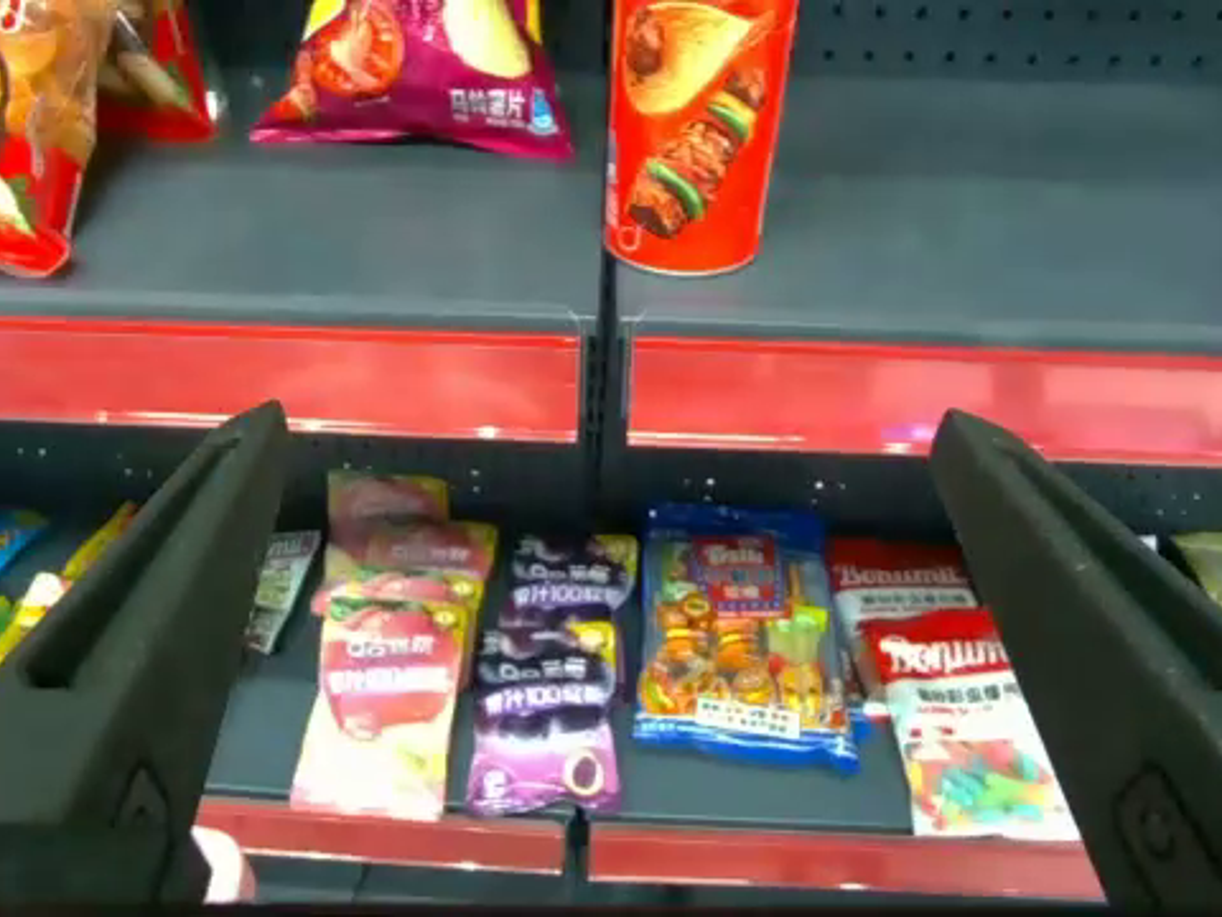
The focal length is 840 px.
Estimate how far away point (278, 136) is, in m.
0.45
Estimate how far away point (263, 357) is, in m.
0.31
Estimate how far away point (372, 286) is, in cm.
32.4
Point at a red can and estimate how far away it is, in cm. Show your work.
Location: (701, 128)
Opposite edges: (608, 132), (773, 139)
Span in the image = sqrt((773 - 608)^2 + (139 - 132)^2) = 165 px
Actual span ≈ 6.2 cm
Distance from the camera = focal length * actual span / span in the image = 840 * 6.2 / 165 = 31.6 cm
